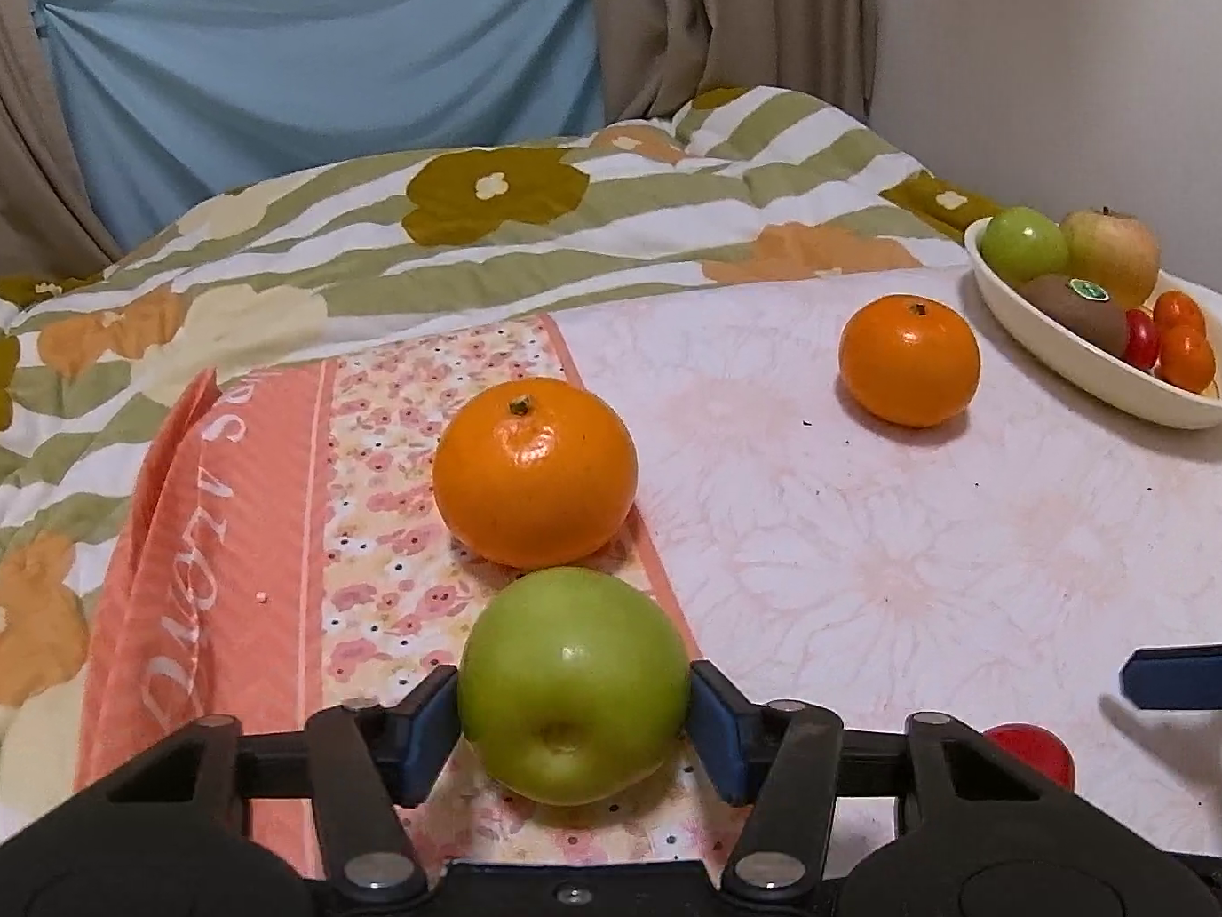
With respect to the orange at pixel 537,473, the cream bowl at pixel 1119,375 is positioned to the right in the frame.
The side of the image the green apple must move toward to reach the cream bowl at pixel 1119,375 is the right.
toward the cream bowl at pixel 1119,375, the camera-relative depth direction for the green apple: farther
